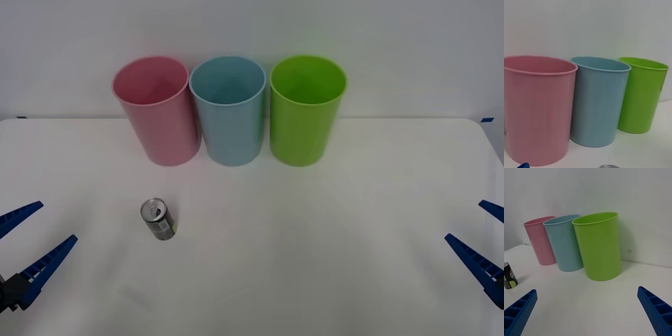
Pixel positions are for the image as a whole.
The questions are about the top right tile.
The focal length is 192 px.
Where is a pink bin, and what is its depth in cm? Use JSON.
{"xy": [535, 106], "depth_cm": 37.8}
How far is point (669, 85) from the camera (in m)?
0.915
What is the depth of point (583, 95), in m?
0.476
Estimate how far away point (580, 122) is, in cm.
51.2
